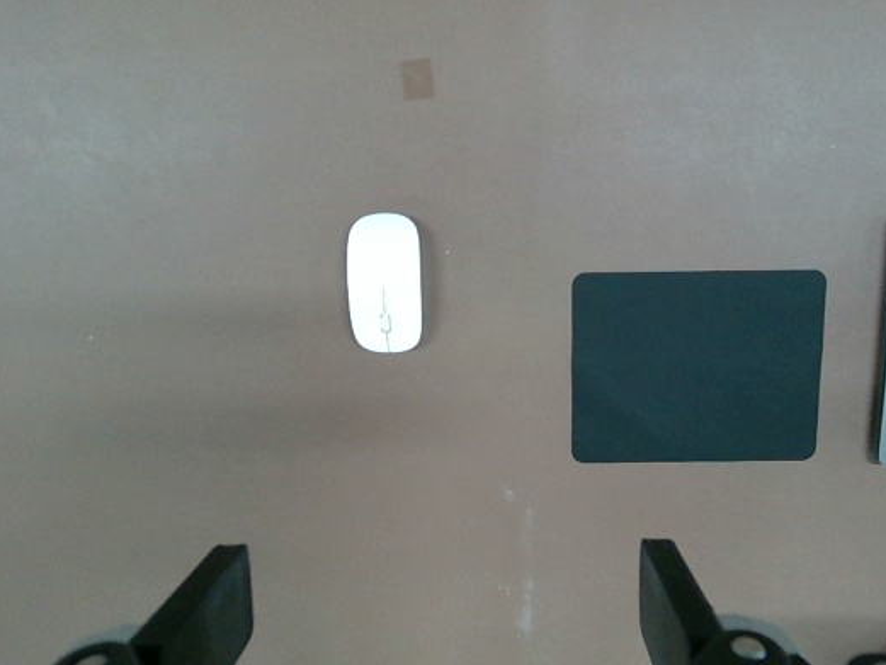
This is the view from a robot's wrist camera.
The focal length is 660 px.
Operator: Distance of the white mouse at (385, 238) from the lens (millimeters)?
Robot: 523mm.
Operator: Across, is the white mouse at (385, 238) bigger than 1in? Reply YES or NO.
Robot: YES.
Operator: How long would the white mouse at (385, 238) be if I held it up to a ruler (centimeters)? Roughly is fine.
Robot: 11cm.
